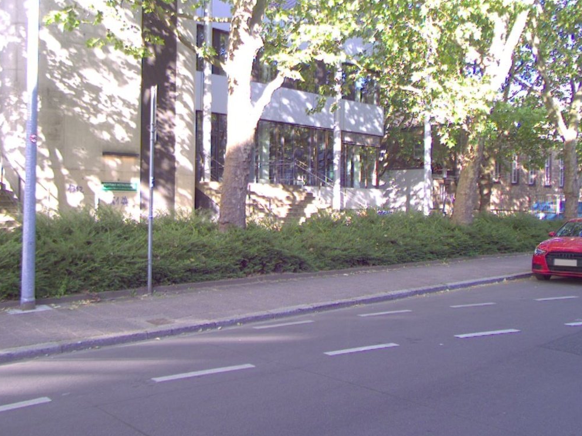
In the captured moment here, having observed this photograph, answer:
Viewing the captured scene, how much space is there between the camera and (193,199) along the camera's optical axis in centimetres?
1996

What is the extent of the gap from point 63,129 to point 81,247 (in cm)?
828

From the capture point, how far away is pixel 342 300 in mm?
9629

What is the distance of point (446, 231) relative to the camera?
16433 mm

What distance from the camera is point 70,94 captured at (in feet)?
53.6

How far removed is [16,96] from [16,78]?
1.53 feet

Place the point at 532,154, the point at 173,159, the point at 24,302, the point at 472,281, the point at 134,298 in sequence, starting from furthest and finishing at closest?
the point at 532,154
the point at 173,159
the point at 472,281
the point at 134,298
the point at 24,302

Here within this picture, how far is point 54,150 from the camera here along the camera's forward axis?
16.1 meters

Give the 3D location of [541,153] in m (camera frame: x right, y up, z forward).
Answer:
(19.48, 4.93, 47.89)

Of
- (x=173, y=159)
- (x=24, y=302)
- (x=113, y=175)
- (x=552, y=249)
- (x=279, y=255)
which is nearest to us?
(x=24, y=302)

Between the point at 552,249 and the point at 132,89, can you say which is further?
the point at 132,89

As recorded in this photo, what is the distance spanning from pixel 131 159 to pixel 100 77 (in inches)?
101

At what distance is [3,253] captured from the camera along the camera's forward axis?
26.8 ft

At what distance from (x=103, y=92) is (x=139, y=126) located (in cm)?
151

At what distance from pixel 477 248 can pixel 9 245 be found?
12.6 m

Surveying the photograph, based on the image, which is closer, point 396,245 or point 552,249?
point 552,249

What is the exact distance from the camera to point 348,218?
15133 mm

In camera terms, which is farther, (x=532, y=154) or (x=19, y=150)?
(x=532, y=154)

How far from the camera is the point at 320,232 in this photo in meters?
13.3

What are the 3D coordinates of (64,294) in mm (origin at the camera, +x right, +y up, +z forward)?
(-3315, -1082, 8250)

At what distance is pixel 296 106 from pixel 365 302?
2123 cm

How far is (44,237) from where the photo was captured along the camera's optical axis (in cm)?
892

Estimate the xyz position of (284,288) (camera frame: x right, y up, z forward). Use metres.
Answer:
(-0.14, -1.17, 10.22)
